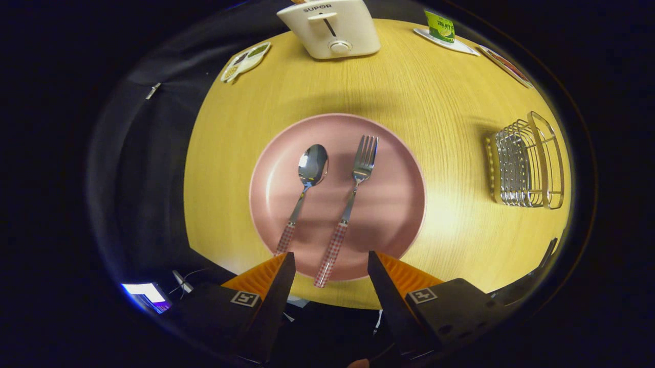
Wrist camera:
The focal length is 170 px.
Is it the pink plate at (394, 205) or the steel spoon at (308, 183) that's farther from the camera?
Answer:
The steel spoon.
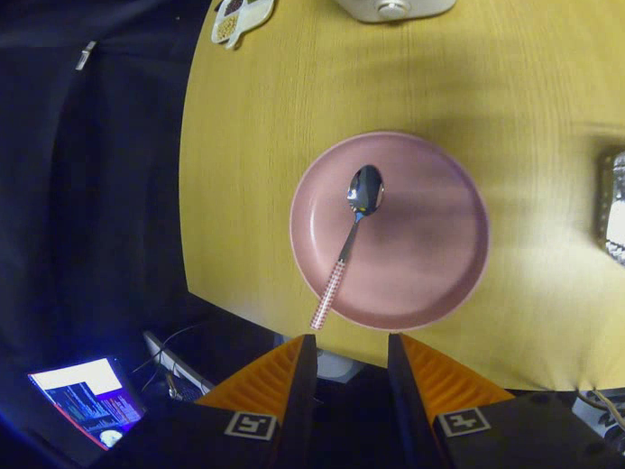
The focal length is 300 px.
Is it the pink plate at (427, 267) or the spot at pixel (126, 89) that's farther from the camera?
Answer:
The spot at pixel (126, 89).
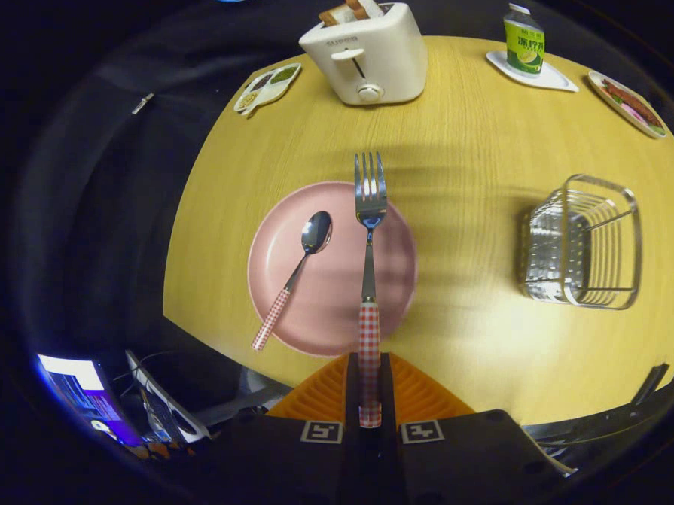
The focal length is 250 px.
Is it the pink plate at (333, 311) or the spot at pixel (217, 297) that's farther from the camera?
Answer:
The spot at pixel (217, 297).
